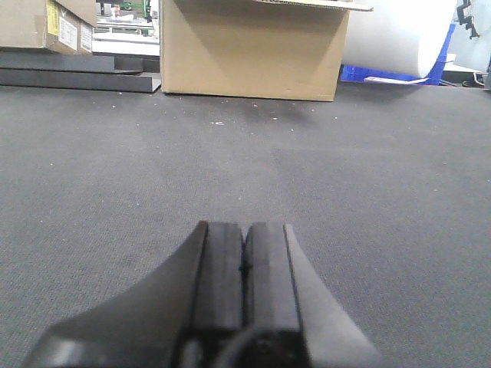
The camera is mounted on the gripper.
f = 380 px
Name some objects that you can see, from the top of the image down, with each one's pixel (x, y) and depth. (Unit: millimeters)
brown cardboard box: [60, 26]; 897 mm
white plastic roll: [408, 37]; 1038 mm
brown cardboard box: [285, 49]; 925 mm
blue plastic crate: [349, 73]; 1399 mm

